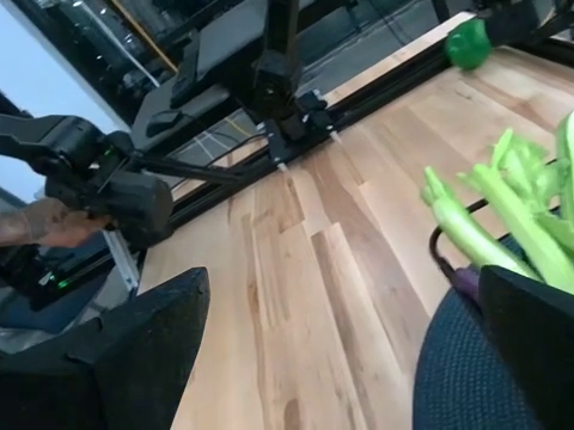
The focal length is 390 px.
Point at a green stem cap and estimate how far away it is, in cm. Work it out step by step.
Position in the image: (466, 43)
Edge pixels: (461, 23), (474, 67)
Size in the image = √((474 - 461)² + (67 - 23)²) = 46 px
True size ≈ 7.1 cm
Distance from the camera = focal length · true size / size in the image = 390 · 7.1 / 46 = 60.2 cm
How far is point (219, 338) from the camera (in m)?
0.468
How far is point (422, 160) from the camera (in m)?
0.515
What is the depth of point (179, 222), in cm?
72.4
